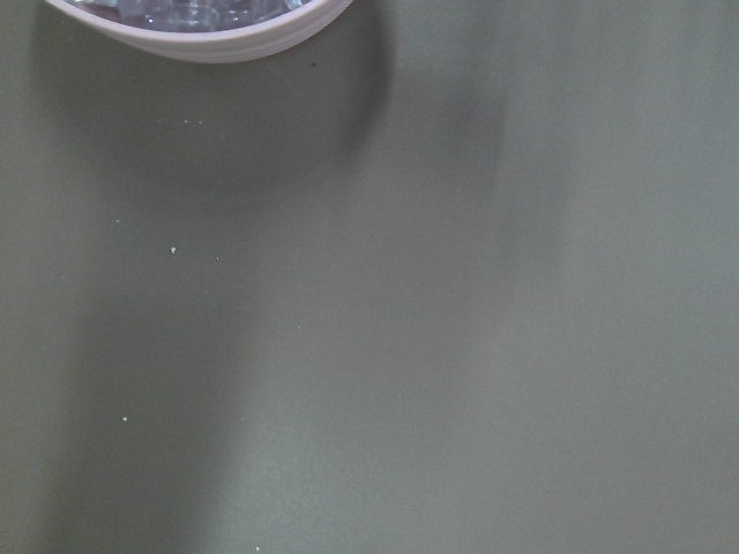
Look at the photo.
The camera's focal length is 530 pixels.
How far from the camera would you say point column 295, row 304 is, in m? 0.304 metres.
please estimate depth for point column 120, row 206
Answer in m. 0.300 metres.
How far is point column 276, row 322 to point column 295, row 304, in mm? 15 millimetres.
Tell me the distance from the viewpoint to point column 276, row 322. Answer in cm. 30.3 centimetres.
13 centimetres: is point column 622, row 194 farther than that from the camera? Yes.
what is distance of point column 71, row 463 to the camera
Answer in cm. 29.7 centimetres.
